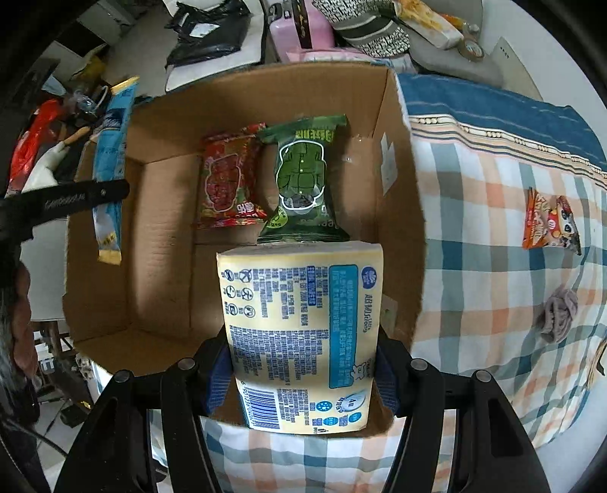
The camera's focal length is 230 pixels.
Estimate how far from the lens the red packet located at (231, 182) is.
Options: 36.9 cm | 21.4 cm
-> 21.4 cm
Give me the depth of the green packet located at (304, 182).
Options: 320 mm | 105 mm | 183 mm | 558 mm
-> 183 mm
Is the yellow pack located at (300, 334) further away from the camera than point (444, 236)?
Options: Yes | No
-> No
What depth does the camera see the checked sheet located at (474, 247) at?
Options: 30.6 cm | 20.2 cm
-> 20.2 cm
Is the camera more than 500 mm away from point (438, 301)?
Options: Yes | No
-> No
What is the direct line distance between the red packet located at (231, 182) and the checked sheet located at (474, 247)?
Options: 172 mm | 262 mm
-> 262 mm
